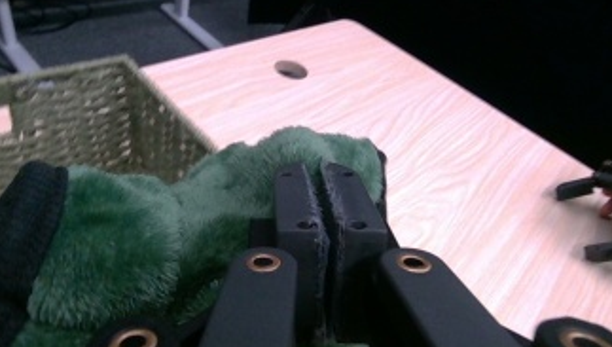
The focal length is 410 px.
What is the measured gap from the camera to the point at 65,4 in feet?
5.84

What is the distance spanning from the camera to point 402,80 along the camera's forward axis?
65.9 cm

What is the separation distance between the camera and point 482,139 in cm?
60.1

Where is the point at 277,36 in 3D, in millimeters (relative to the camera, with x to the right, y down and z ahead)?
(-46, -217, 650)

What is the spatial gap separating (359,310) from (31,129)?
0.993 feet

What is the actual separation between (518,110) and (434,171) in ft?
4.01

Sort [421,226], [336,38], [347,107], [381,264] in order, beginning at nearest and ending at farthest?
1. [381,264]
2. [421,226]
3. [347,107]
4. [336,38]

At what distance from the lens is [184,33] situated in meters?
1.88

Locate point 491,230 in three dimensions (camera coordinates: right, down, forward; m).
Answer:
(0.204, 0.063, 0.468)

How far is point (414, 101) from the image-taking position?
62.4cm

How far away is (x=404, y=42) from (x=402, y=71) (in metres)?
1.16

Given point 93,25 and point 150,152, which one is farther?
point 93,25

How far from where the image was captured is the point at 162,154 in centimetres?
32.2

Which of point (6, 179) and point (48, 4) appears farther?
point (48, 4)

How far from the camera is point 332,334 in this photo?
0.09 metres

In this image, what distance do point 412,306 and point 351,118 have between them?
496 mm

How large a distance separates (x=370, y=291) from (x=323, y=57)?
598 mm

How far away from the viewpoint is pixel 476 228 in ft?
1.52

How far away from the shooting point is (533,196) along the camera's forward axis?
53.8cm

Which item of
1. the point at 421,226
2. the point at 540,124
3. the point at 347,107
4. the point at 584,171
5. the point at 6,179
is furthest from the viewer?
the point at 540,124

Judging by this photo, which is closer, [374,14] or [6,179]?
[6,179]

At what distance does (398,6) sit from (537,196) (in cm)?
135.9

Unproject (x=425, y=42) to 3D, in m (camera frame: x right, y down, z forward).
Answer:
(0.476, -0.526, 1.683)
